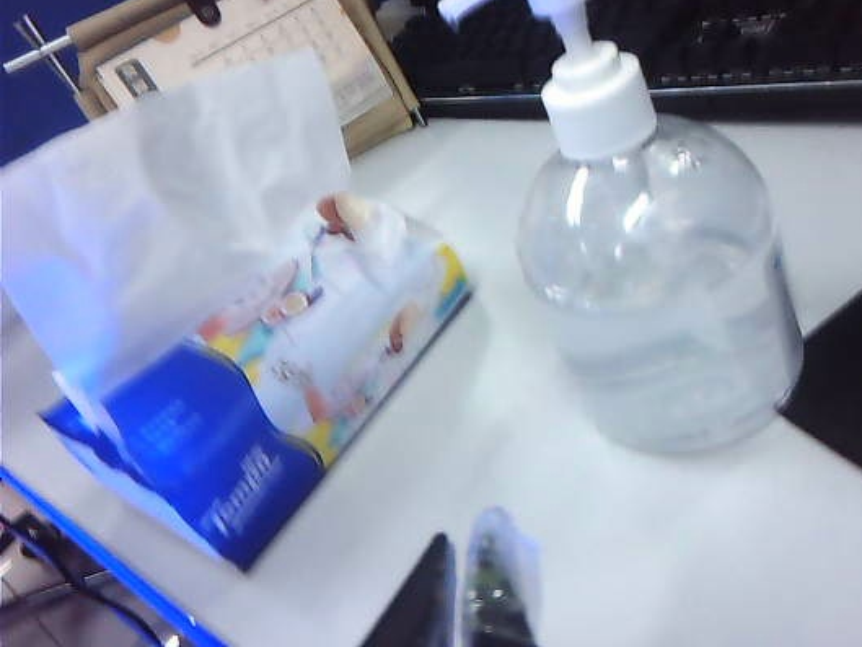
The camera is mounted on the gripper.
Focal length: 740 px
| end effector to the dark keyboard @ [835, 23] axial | 316 millimetres |
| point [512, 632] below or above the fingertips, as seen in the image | Below |
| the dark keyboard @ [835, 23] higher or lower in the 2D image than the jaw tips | Higher |
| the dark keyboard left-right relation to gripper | Right |
